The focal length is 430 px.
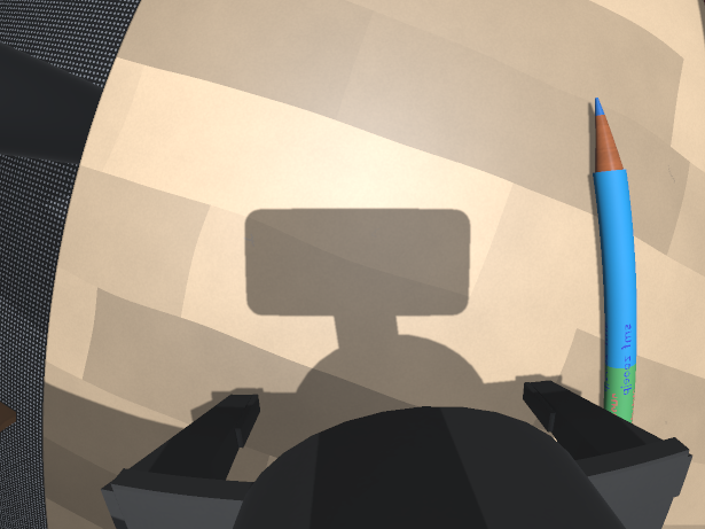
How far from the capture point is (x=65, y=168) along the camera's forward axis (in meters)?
0.943

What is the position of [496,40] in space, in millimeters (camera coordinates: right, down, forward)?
(42, -66, 110)

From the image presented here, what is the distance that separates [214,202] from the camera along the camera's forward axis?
0.116m

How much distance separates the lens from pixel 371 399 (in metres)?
0.123

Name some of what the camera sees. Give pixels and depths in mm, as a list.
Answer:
- pen (616,271): 108 mm

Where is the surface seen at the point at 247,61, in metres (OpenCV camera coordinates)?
(-0.030, -0.058, 0.111)

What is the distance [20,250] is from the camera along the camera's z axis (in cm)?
97.1

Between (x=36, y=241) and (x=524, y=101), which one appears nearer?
(x=524, y=101)

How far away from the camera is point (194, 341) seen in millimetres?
121

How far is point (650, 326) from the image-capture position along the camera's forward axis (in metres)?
0.120

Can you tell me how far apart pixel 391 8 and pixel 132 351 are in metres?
0.130

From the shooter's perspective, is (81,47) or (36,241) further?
(36,241)

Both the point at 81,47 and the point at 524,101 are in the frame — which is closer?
the point at 524,101

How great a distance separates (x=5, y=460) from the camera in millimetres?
1062

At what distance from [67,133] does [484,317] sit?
38.4 cm

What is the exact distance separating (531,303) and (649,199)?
0.178ft

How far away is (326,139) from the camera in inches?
4.49

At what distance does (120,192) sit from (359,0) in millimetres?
91
